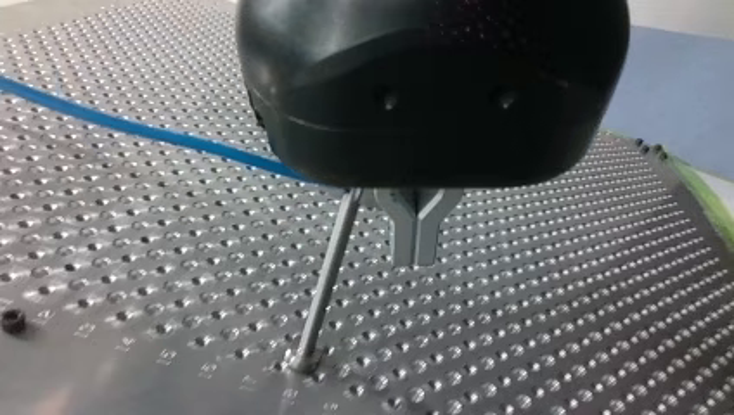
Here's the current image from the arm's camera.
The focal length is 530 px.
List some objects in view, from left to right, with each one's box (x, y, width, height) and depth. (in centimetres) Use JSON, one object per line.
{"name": "black screw", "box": [0, 310, 26, 25], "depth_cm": 23.3}
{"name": "metal rod", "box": [287, 188, 75, 184], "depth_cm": 26.2}

